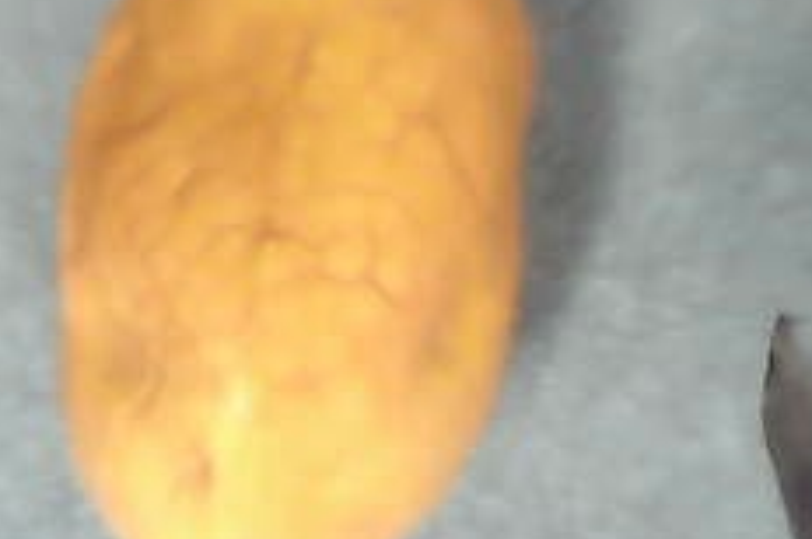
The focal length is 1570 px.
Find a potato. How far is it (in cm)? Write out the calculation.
Position in the image: (292, 225)
Edge pixels: (61, 232), (522, 259)
Apparent size = sqrt((522 - 61)**2 + (259 - 232)**2) = 462 px
Actual size ~ 5.6 cm
Depth = focal length * actual size / apparent size = 1570 * 5.6 / 462 = 19.0 cm
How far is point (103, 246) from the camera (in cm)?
18.6
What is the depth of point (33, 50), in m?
0.246
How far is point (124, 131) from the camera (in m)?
0.189
